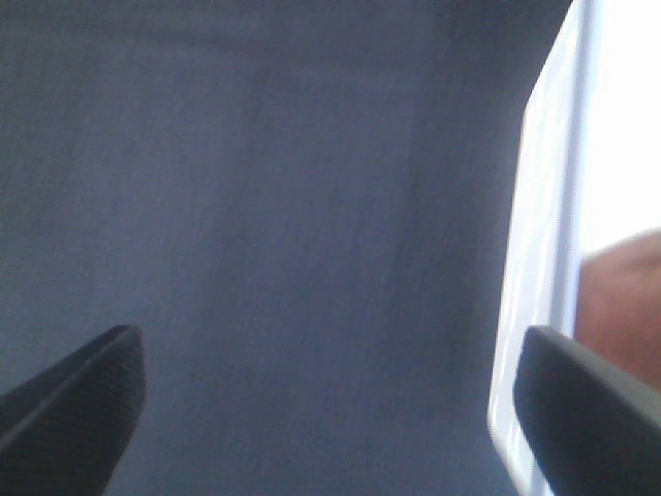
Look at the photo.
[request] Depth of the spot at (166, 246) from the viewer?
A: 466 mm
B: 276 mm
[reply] A
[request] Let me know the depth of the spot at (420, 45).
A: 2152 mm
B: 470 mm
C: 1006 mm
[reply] B
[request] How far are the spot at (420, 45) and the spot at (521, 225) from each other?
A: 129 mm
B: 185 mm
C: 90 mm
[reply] B
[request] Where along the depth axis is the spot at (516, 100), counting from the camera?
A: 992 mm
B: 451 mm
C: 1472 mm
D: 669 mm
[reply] B
